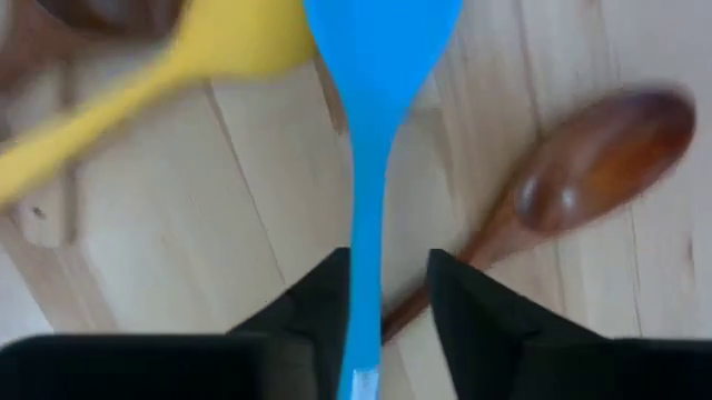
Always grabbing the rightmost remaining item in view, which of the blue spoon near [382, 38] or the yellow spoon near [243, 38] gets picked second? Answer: the yellow spoon
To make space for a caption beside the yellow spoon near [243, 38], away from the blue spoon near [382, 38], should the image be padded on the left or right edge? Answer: left
